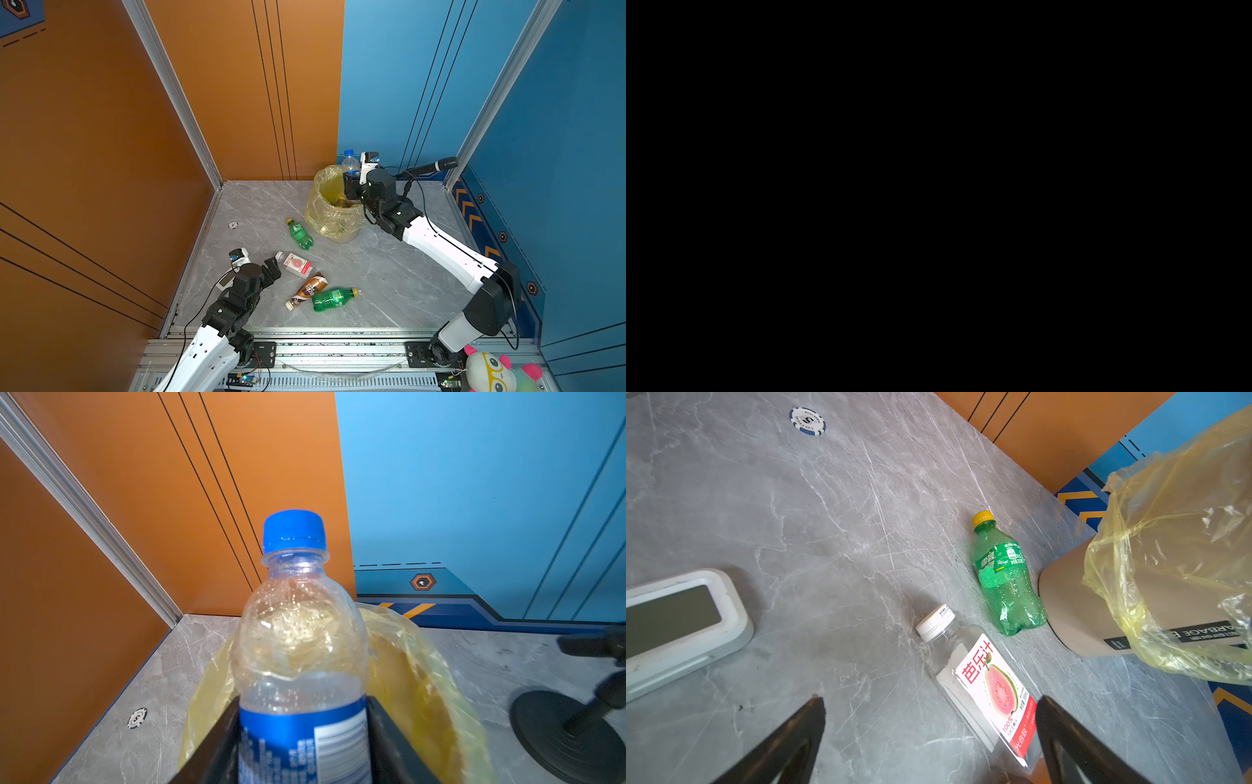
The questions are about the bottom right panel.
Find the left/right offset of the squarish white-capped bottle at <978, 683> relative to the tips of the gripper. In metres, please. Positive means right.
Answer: 0.044
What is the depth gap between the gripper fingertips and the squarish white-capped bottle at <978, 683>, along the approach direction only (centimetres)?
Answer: 7.8
